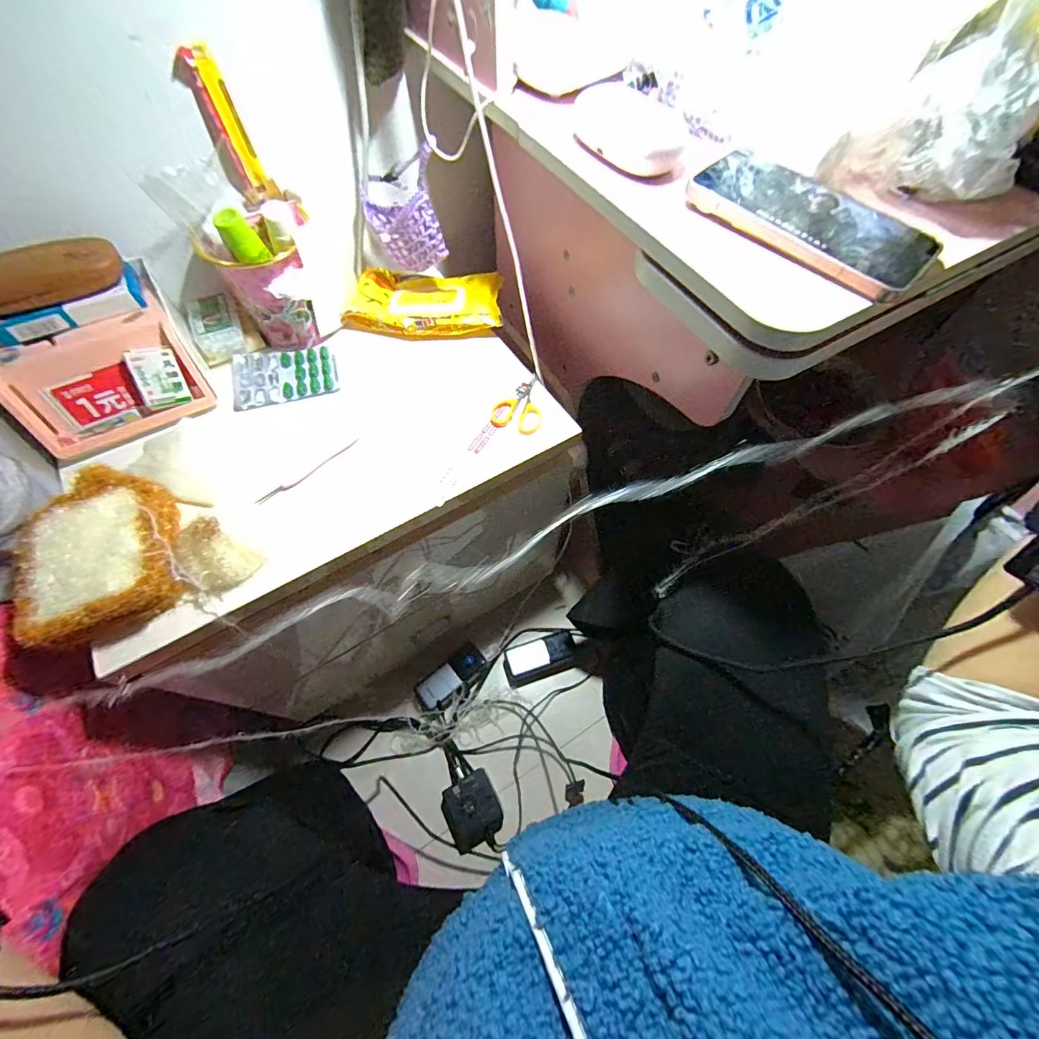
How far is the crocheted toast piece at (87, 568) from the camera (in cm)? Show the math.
Endpoints: (94, 464), (94, 641)
Actual size ≈ 15.8 cm
Size in pixels = 641 - 464 = 177 px
Focal length ≈ 450 px
Depth = focal length × actual size / size in pixels = 450 × 15.8 / 177 = 40.2 cm
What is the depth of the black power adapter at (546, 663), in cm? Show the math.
Endpoints: (505, 672), (579, 646)
Actual size ≈ 14.5 cm
Size in pixels = √((579 - 505)² + (672 - 646)²) = 78 px
Depth = focal length × actual size / size in pixels = 450 × 14.5 / 78 = 83.7 cm
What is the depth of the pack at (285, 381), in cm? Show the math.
Endpoints: (231, 385), (337, 367)
Actual size ≈ 12.9 cm
Size in pixels = √((337 - 231)² + (385 - 367)²) = 108 px
Depth = focal length × actual size / size in pixels = 450 × 12.9 / 108 = 53.8 cm
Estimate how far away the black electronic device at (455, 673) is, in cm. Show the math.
Endpoints: (419, 707), (483, 655)
Actual size ≈ 14.7 cm
Size in pixels = √((483 - 419)² + (707 - 655)²) = 82 px
Depth = focal length × actual size / size in pixels = 450 × 14.7 / 82 = 80.7 cm
